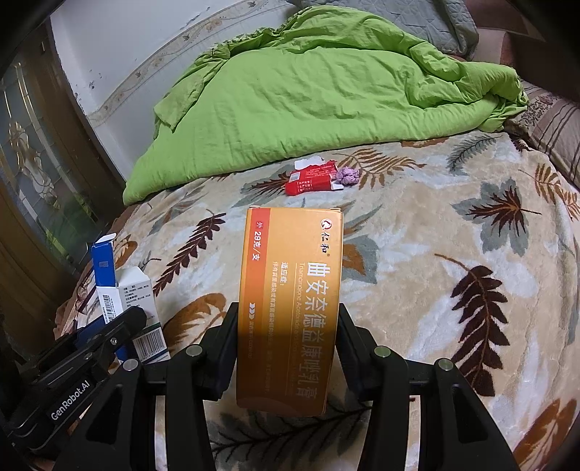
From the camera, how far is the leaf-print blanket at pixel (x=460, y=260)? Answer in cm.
16.6 cm
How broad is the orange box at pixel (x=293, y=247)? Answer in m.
0.045 m
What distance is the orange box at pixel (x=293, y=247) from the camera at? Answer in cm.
9.9 cm
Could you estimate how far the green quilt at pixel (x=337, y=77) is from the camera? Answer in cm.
41.8 cm
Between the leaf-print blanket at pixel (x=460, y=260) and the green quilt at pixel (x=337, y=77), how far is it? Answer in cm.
50.6 cm
